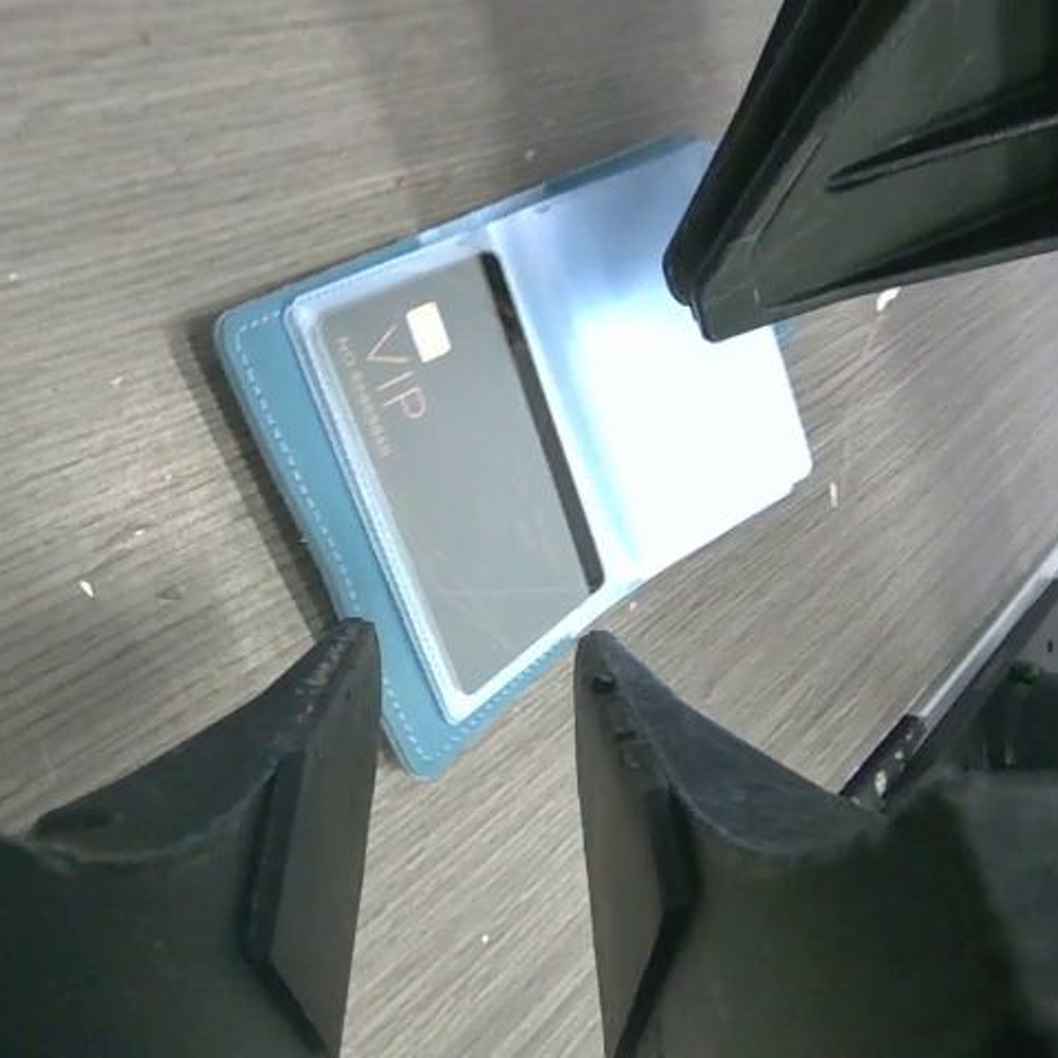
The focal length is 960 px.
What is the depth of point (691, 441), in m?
0.251
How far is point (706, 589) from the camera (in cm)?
28.1
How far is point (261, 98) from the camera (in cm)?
18.8
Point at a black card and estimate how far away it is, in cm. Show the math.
Pixel: (428, 342)
Opposite edges: (401, 282), (541, 637)
Size in pixels = sqrt((541 - 401)**2 + (637 - 282)**2) = 382 px
Real size ~ 8.6 cm
Distance = focal length * real size / size in pixels = 960 * 8.6 / 382 = 21.6 cm
